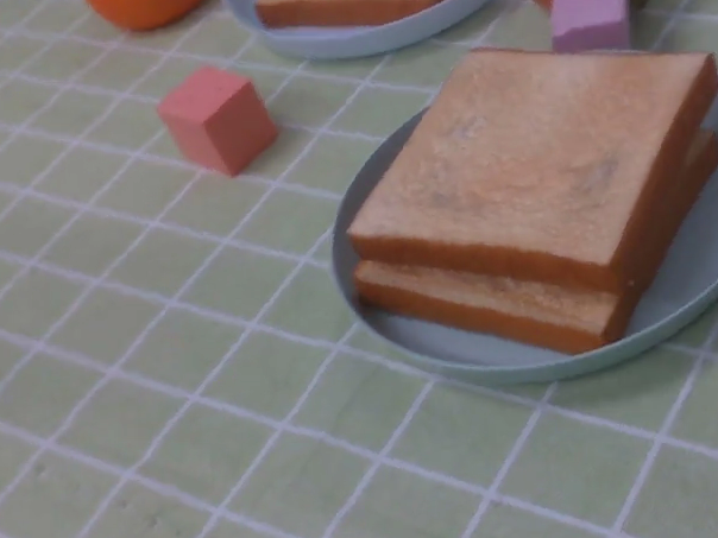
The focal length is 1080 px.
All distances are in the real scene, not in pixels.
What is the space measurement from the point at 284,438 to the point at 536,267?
0.118 m

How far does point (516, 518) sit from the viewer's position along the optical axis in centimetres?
35.9

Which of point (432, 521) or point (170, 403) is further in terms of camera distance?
point (170, 403)

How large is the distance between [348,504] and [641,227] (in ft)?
0.478

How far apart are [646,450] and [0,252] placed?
1.177ft

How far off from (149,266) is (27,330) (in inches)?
2.38

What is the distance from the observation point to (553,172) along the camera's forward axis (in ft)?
1.339

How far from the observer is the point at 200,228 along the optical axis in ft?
1.759

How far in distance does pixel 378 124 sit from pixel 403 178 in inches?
4.48

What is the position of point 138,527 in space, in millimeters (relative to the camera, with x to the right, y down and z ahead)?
(-81, 97, 417)

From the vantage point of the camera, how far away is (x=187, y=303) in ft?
1.643

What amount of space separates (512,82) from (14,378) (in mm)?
254

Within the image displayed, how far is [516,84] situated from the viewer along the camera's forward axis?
0.453 meters

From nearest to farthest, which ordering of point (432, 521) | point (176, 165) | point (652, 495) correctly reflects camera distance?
point (652, 495)
point (432, 521)
point (176, 165)

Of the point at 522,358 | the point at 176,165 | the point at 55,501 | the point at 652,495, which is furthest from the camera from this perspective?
the point at 176,165

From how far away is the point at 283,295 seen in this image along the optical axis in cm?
48.2

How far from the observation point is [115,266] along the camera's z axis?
0.538 m

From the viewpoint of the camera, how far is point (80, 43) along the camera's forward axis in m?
0.710

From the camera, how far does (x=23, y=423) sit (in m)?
0.482

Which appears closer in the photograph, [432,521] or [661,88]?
[432,521]

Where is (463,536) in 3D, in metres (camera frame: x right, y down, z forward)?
(0.035, 0.091, 0.362)

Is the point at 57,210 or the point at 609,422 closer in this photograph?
the point at 609,422

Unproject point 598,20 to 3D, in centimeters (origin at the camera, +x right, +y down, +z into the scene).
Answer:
(10.8, -11.3, 48.5)
